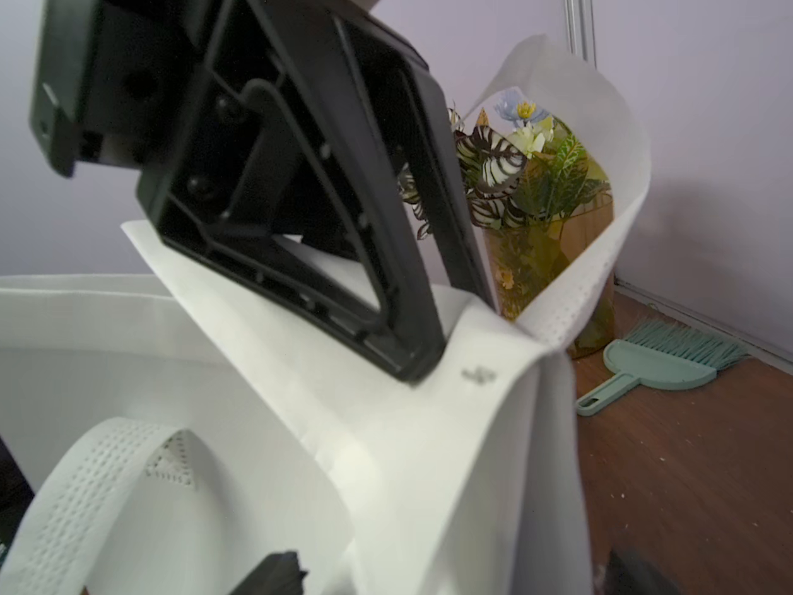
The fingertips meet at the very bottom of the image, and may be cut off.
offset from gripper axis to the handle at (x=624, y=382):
Right 20.4 centimeters; down 16.0 centimeters.
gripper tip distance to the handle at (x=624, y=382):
42.1 centimeters.
